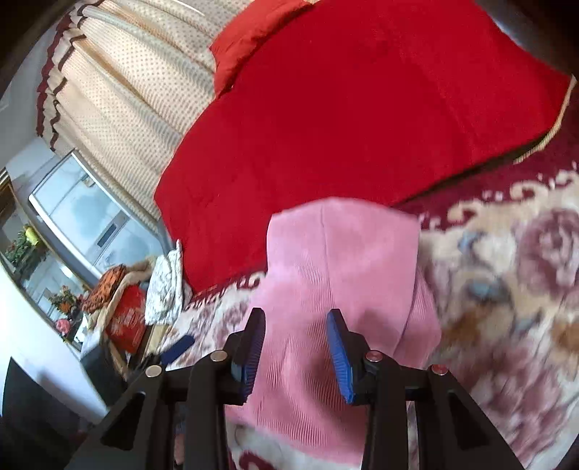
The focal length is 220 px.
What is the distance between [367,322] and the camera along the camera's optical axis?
152mm

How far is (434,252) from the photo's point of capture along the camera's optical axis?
223 mm

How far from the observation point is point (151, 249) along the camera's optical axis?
1.245 meters

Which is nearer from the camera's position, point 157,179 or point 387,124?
point 387,124

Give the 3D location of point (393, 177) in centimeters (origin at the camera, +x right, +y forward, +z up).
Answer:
(17.1, 33.8, 13.2)

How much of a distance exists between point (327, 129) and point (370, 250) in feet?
1.036

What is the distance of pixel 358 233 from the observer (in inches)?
7.83

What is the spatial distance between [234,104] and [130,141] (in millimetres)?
819

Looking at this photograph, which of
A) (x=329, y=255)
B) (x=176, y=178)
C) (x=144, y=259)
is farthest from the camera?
(x=144, y=259)

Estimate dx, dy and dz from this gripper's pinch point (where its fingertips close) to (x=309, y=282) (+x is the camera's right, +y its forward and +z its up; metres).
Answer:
(0.014, 0.080, 0.010)

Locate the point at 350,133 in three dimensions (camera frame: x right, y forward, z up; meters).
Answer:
(0.106, 0.362, 0.227)

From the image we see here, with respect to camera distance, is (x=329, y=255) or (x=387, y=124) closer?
(x=329, y=255)

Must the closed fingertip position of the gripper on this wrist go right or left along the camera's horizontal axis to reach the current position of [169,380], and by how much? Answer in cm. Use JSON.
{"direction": "left", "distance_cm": 4.8}

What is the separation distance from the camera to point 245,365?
73 mm

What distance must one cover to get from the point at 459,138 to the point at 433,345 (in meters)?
0.313

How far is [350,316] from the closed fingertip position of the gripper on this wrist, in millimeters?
53

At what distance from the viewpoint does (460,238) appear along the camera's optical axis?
204mm

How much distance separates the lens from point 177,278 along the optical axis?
81.3 centimetres

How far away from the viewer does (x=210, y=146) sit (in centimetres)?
59.2

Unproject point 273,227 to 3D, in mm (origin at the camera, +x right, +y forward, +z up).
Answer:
(-28, 305, 37)

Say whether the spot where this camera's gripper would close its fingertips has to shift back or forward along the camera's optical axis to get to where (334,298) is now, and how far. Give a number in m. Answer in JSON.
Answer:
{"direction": "forward", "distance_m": 0.049}

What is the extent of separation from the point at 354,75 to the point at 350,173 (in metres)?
0.207

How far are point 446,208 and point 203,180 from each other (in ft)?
2.206

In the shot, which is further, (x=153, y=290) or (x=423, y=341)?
(x=153, y=290)

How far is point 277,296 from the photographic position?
8.98 inches

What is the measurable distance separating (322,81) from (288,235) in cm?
34.8

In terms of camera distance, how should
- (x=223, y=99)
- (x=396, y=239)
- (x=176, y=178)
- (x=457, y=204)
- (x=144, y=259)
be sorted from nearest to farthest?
(x=396, y=239)
(x=457, y=204)
(x=223, y=99)
(x=176, y=178)
(x=144, y=259)
